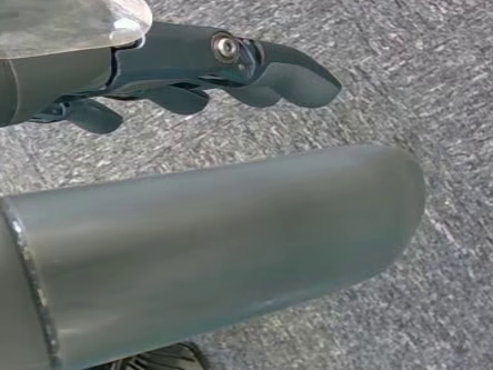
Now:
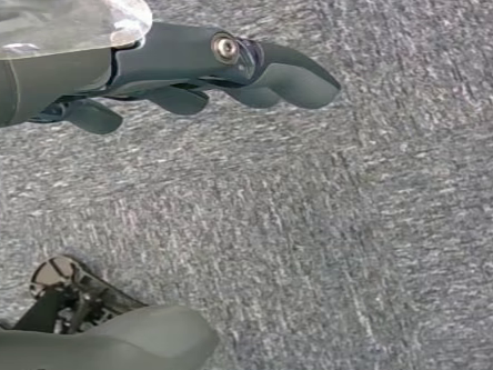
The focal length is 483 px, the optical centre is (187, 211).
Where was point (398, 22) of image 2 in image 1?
out of view
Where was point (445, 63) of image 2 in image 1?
out of view
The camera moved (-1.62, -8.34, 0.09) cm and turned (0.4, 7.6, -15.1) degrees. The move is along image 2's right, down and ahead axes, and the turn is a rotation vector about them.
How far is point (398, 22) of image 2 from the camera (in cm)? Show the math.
Same point in image 1: out of view, so can't triangulate
Depth ≈ 75.9 cm
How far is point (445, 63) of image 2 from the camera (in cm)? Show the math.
Same point in image 1: out of view, so can't triangulate
Depth ≈ 74.9 cm
